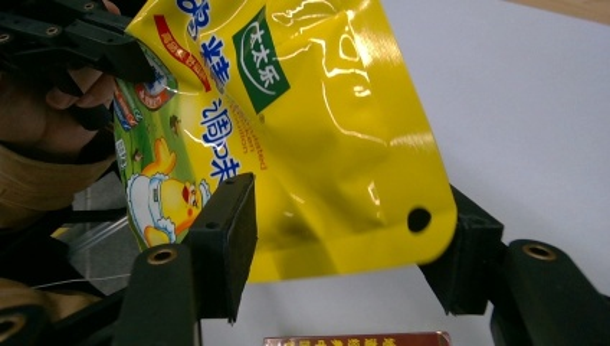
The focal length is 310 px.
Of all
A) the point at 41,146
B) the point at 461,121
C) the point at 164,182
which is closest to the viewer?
the point at 164,182

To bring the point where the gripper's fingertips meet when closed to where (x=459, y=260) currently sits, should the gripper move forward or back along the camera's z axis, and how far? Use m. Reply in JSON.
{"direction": "back", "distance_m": 0.041}

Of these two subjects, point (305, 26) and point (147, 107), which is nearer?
point (305, 26)

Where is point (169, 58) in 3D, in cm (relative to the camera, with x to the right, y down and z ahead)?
(-6.3, -5.3, 14.5)

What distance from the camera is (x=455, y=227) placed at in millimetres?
71

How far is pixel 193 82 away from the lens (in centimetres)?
14.6

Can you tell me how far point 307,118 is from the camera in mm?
105

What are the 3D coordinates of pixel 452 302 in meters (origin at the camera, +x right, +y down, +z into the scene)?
(0.036, 0.031, 0.075)

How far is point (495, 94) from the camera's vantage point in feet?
1.01

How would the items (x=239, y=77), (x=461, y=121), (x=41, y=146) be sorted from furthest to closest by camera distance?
(x=461, y=121) > (x=41, y=146) > (x=239, y=77)

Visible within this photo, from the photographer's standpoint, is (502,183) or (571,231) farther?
(502,183)

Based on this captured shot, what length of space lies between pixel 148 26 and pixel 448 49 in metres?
0.34

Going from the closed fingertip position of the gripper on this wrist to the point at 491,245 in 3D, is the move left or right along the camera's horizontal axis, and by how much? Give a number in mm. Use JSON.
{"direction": "right", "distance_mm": 34}

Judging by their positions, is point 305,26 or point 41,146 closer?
point 305,26

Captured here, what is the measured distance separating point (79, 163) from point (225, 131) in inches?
8.65

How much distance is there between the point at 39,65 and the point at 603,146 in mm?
385

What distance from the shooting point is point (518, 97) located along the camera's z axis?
296 millimetres

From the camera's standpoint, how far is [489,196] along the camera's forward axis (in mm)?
248

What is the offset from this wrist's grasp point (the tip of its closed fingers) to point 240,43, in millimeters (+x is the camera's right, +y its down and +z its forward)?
(-33, -57, 9)

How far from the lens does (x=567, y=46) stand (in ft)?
1.03

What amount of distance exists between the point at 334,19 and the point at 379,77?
0.99 inches

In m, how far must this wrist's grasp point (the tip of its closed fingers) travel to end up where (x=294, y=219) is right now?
0.02

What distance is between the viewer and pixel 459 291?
0.244 feet

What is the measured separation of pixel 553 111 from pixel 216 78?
29.6 cm

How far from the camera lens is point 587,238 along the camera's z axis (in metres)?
0.21

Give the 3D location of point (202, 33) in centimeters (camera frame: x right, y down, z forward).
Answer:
(-4.4, -5.9, 13.3)

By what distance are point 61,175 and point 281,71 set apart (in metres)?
0.27
